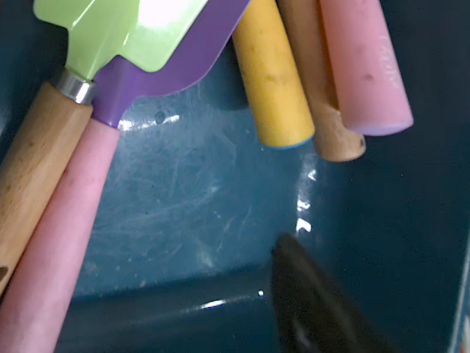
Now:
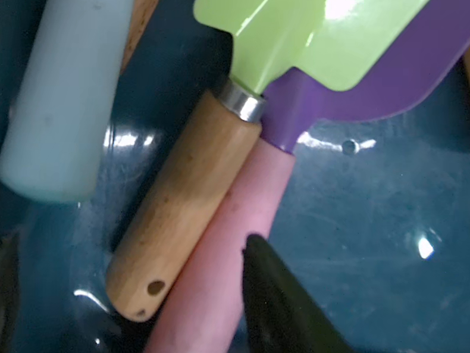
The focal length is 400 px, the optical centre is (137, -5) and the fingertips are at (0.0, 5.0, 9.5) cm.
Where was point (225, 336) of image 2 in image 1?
[65, 299]
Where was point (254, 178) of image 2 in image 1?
[87, 154]
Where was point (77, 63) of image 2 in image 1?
out of view
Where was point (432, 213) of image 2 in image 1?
[216, 160]
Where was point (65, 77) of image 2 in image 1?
out of view
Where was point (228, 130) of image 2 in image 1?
[65, 114]
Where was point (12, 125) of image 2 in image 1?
out of view
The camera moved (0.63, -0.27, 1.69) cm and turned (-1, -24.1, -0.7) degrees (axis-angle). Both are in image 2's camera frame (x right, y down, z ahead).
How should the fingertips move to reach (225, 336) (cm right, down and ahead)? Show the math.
In image 1: (65, 299)
Lens distortion: small
Corrected for the turn = (65, 299) rotated by (1, 24.1, 0.7) degrees = (232, 292)
Disparity in y = 292 - 336 = -44 px
Pixels from centre = 292 - (-5) = 297 px
Depth = (focal length × move down - pixels from centre × move ahead) / disparity = (400 × (-0.27) - 297 × 1.69) / (-44) = (-108 - 501.93) / (-44) = -609.93 / (-44) = 13.9 cm
Right of the camera ≈ 3.1 cm
Down from the camera ≈ 11.1 cm
Offset = (right, down, depth) - fingertips = (3.1, 11.1, 13.9) - (0.0, 5.0, 9.5) = (3.1, 6.1, 4.4) cm
Between the fingers? no
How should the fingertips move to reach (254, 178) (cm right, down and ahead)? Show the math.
In image 1: (87, 154)
Lens distortion: small
Corrected for the turn = (87, 154) rotated by (1, 24.1, 0.7) degrees = (257, 152)
Disparity in y = 152 - 178 = -26 px
Pixels from centre = 152 - (-5) = 157 px
Depth = (focal length × move down - pixels from centre × move ahead) / disparity = (400 × (-0.27) - 157 × 1.69) / (-26) = (-108 - 265.33) / (-26) = -373.33 / (-26) = 14.4 cm
Right of the camera ≈ 4.2 cm
Down from the camera ≈ 6.2 cm
Offset = (right, down, depth) - fingertips = (4.2, 6.2, 14.4) - (0.0, 5.0, 9.5) = (4.2, 1.2, 4.9) cm
Between the fingers? no
